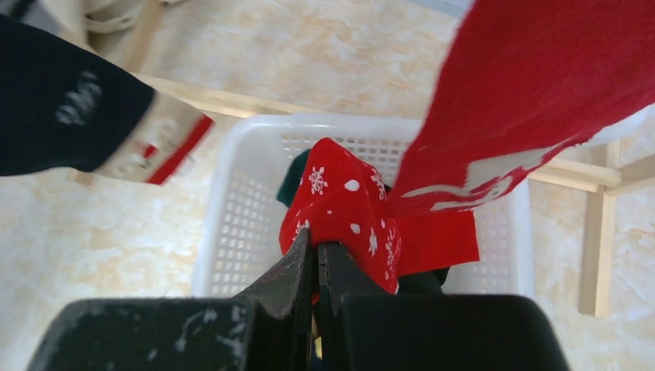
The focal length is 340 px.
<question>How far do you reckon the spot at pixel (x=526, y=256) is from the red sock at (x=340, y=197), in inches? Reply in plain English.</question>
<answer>The 3D distance between the spot at pixel (x=526, y=256) and the red sock at (x=340, y=197) comes to 8 inches.</answer>
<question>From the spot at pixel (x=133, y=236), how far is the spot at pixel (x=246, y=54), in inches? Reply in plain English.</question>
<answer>The spot at pixel (x=133, y=236) and the spot at pixel (x=246, y=54) sit about 11 inches from each other.</answer>
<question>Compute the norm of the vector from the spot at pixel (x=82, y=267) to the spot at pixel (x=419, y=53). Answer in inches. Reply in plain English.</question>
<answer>The straight-line distance between the spot at pixel (x=82, y=267) and the spot at pixel (x=419, y=53) is 19 inches.</answer>
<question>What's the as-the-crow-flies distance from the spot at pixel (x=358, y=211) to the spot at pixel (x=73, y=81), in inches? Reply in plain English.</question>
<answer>The distance of the spot at pixel (x=358, y=211) from the spot at pixel (x=73, y=81) is about 7 inches.</answer>
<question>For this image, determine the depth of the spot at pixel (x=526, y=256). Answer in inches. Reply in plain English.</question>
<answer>The spot at pixel (x=526, y=256) appears at a camera distance of 10 inches.</answer>
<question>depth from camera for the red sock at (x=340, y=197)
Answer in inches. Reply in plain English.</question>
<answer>Seen from the camera, the red sock at (x=340, y=197) lies at a depth of 6 inches.</answer>
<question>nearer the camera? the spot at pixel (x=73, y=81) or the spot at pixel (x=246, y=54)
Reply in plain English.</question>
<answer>When the spot at pixel (x=73, y=81) and the spot at pixel (x=246, y=54) are compared by distance to the camera, the closer is the spot at pixel (x=73, y=81).</answer>
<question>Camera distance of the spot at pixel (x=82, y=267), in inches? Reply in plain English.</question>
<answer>The distance between the lens and the spot at pixel (x=82, y=267) is 16 inches.</answer>
